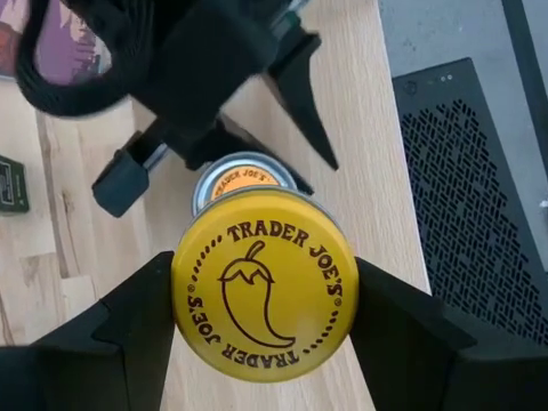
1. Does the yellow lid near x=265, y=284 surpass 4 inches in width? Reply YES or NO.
NO.
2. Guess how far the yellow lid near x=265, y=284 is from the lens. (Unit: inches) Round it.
3 inches.
